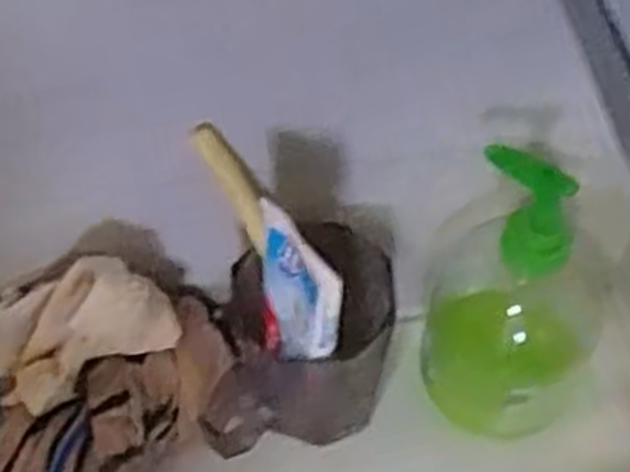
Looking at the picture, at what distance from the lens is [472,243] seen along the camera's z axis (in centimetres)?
55.5

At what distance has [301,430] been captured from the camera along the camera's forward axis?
0.548m

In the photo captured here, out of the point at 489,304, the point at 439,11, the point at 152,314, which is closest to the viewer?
the point at 439,11

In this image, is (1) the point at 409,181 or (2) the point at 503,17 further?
(1) the point at 409,181

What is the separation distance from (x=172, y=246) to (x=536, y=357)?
186mm

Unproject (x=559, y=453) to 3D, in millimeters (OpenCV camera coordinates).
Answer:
(125, 111, 549)

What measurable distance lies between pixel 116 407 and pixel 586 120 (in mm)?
257

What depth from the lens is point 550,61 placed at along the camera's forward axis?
0.464 m

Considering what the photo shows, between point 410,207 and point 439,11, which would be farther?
point 410,207

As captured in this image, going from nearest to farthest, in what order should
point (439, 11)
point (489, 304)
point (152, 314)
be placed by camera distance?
point (439, 11) → point (152, 314) → point (489, 304)

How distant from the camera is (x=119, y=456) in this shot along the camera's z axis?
1.655 ft

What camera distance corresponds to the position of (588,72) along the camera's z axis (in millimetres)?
467

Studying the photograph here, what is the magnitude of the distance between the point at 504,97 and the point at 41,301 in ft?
0.791

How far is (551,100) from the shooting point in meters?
0.475

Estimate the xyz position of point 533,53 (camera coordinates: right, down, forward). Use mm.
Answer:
(93, -78, 462)

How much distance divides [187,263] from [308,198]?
0.076 meters

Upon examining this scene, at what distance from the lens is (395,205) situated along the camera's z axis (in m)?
0.523

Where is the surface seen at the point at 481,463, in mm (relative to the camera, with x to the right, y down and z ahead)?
(86, 118, 553)

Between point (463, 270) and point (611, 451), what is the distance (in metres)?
0.117

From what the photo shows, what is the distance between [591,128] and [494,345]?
4.59 inches

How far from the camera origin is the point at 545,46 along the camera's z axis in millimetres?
459

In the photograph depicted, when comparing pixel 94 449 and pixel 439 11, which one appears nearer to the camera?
pixel 439 11

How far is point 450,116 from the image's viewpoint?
48.0 cm
